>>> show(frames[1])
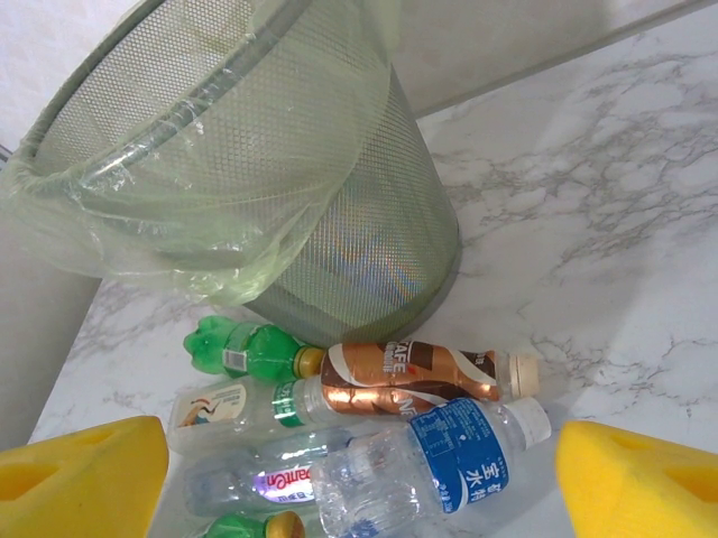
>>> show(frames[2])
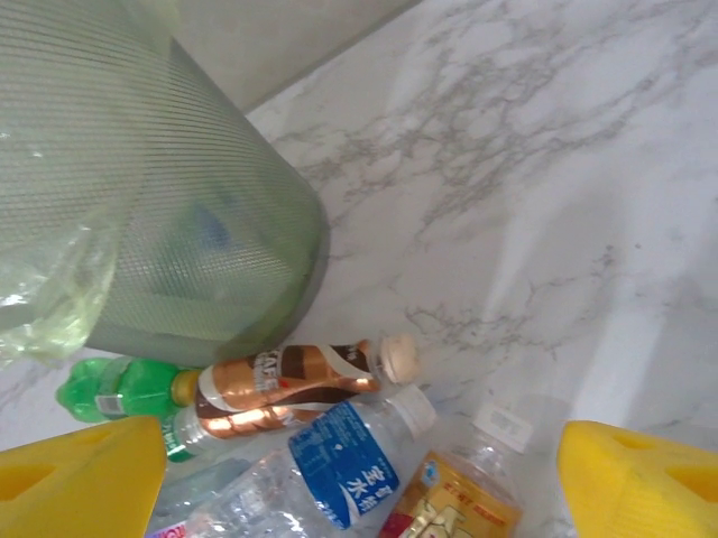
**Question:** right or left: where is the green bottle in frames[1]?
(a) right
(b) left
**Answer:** (b) left

